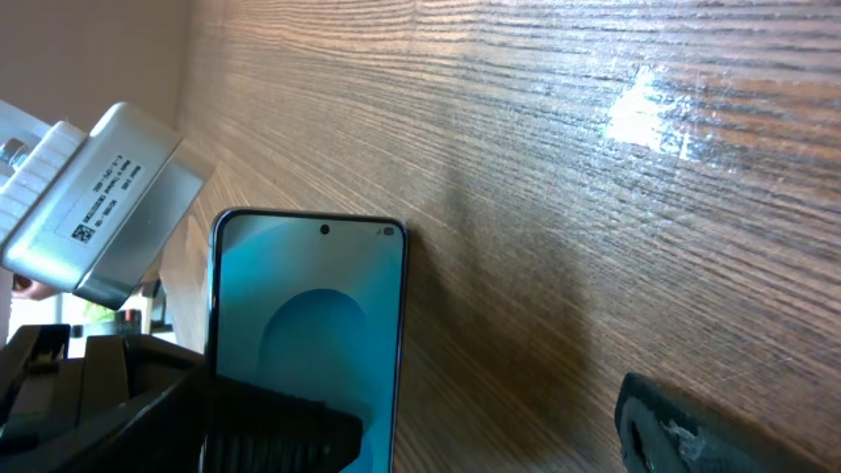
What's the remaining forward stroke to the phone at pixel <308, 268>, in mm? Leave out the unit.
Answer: 52
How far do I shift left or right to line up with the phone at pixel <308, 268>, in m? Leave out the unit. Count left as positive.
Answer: 0.036
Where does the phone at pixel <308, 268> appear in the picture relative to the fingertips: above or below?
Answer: above
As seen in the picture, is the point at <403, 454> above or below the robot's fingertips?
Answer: below
